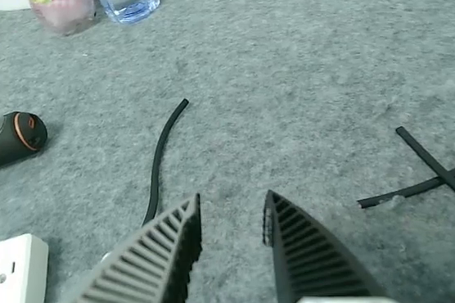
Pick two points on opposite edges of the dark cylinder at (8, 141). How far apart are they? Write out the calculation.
Actual size: about 3.6 cm
Endpoints: (0, 117), (15, 161)
Size in pixels = sqrt((15 - 0)^2 + (161 - 117)^2) = 46 px
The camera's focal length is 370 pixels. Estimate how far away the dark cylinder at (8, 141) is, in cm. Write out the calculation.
Distance = focal length * actual size / size in pixels = 370 * 3.6 / 46 = 29.0 cm
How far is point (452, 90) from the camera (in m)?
0.250
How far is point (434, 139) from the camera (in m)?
0.227
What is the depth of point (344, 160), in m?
0.231
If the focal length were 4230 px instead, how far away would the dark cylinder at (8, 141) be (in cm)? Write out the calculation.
Distance = focal length * actual size / size in pixels = 4230 * 3.6 / 46 = 331.0 cm
